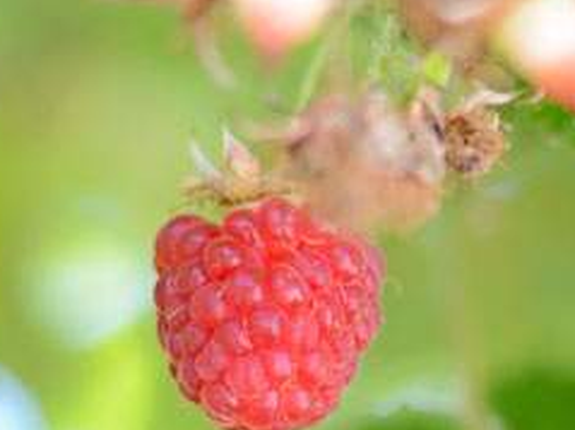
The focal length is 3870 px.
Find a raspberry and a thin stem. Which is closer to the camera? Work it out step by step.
Raspberry: pixel (265, 313), depth ≈ 30.9 cm
Thin stem: pixel (470, 373), depth ≈ 38.2 cm
Comparison: 30.9 < 38.2
Closer: raspberry
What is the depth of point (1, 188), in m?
0.639
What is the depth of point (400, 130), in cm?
28.6
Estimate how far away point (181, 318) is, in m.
0.314
